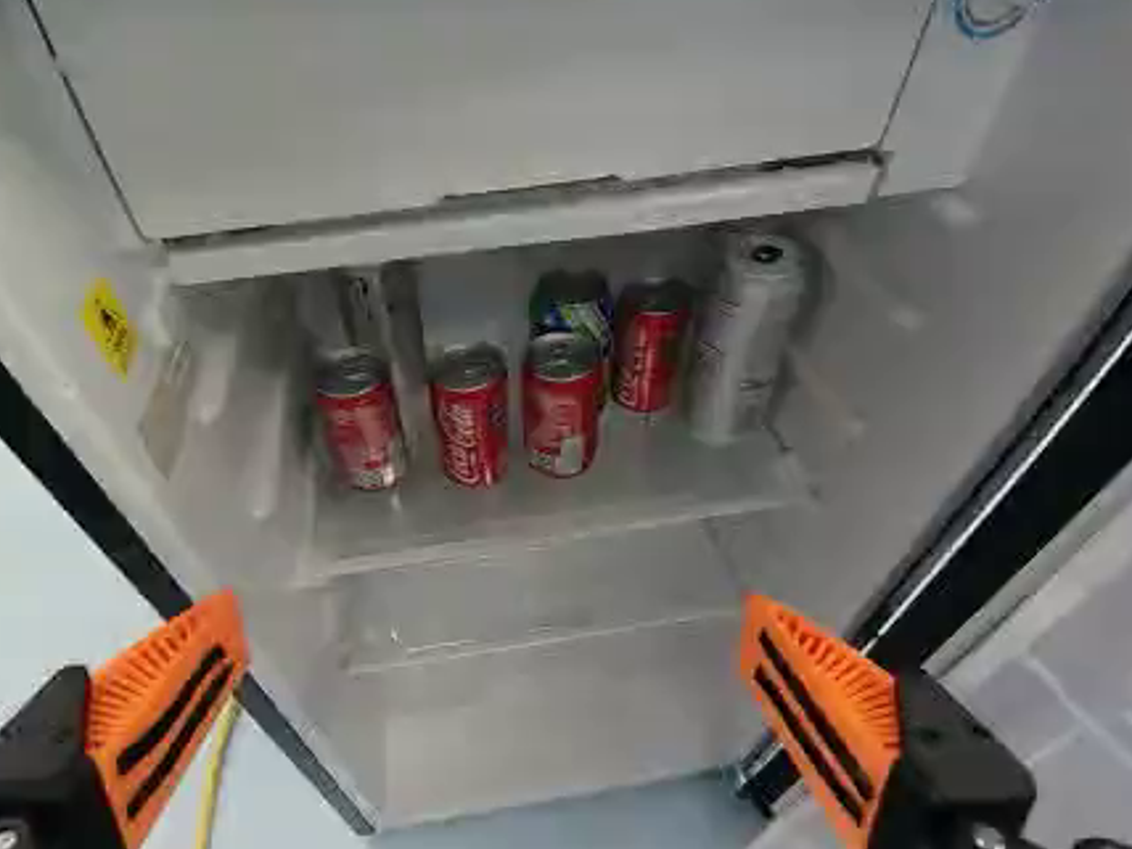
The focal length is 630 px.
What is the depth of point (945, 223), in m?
0.323
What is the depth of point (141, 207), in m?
0.254
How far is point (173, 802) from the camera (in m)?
0.702
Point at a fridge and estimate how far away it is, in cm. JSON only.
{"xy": [99, 109], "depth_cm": 22.5}
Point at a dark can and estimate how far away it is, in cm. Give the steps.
Pixel: (562, 361)
Opposite edges: (562, 334), (562, 477)
Span in pixels = 477 - 334 = 143 px
Real span ~ 11.0 cm
Distance = focal length * real span / span in pixels = 630 * 11.0 / 143 = 48.5 cm
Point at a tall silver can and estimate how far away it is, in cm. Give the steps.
Pixel: (749, 308)
Opposite edges: (708, 443), (774, 231)
Span in pixels = sqrt((774 - 708)**2 + (443 - 231)**2) = 222 px
Real span ~ 16.3 cm
Distance = focal length * real span / span in pixels = 630 * 16.3 / 222 = 46.3 cm
